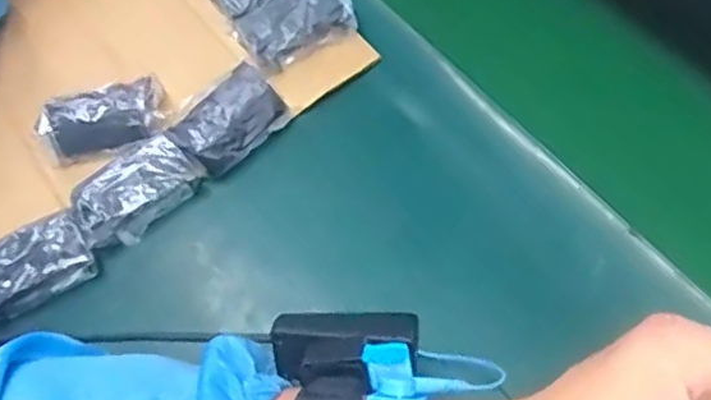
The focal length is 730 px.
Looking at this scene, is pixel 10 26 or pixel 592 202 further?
pixel 10 26

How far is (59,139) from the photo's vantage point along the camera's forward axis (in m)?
0.476

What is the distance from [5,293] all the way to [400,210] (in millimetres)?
237

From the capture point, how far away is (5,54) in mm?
546

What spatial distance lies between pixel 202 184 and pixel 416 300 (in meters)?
0.156

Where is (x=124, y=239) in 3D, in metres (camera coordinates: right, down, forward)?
(-0.143, 0.024, 0.458)

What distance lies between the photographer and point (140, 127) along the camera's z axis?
18.64 inches

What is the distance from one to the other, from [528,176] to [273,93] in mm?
171

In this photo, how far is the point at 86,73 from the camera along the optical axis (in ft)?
1.829

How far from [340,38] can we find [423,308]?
0.657 ft

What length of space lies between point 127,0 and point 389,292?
0.333 meters

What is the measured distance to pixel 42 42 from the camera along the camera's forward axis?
55.4 centimetres

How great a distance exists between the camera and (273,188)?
0.467 m

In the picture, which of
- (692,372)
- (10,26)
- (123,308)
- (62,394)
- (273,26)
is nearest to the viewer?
(692,372)

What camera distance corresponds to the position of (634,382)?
0.919 ft

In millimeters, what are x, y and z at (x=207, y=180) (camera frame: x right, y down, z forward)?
(-95, -13, 473)

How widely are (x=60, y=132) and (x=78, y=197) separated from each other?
0.187 feet

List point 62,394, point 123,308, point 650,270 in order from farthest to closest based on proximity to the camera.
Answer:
1. point 123,308
2. point 650,270
3. point 62,394

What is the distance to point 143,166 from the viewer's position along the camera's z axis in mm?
451

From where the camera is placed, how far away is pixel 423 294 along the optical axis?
427 millimetres

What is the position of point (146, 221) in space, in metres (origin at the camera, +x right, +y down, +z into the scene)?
(-0.131, 0.013, 0.462)

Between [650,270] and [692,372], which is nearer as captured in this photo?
[692,372]
